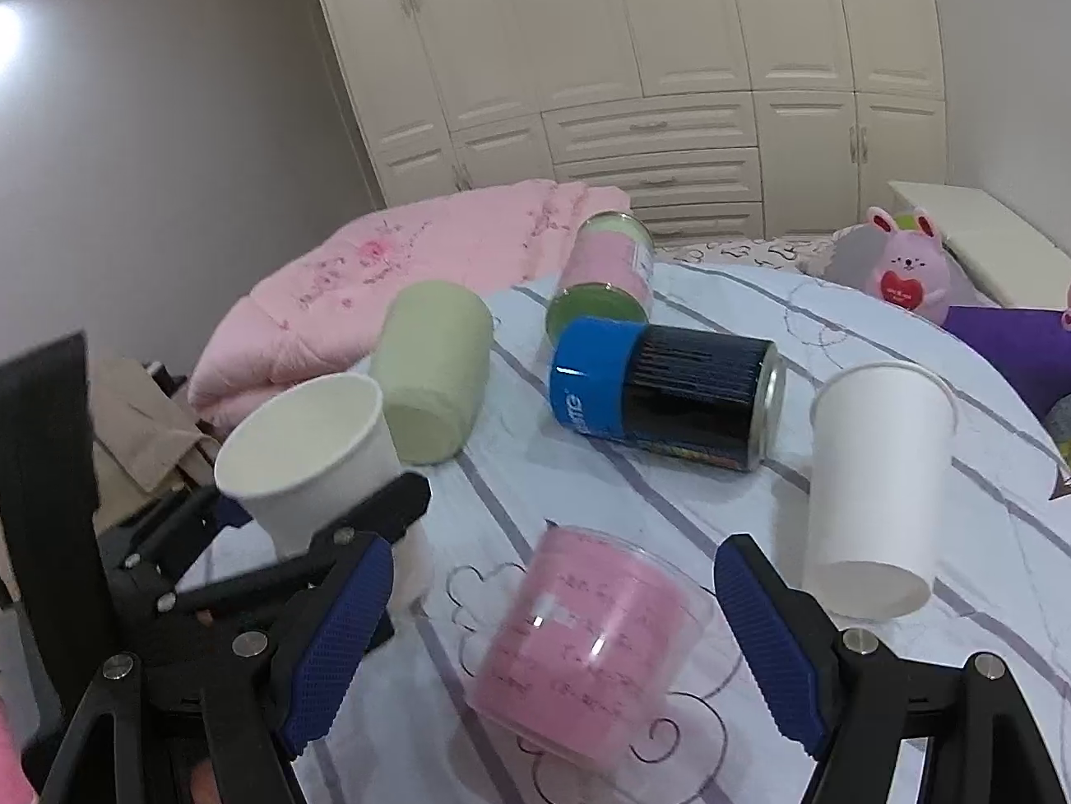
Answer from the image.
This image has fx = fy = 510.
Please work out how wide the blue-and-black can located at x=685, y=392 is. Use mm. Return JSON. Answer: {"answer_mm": 61}
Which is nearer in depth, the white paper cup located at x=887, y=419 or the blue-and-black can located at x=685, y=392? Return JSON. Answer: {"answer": "white paper cup"}
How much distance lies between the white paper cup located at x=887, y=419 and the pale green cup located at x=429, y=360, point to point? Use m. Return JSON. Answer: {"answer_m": 0.232}
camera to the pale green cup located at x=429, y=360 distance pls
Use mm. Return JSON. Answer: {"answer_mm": 282}
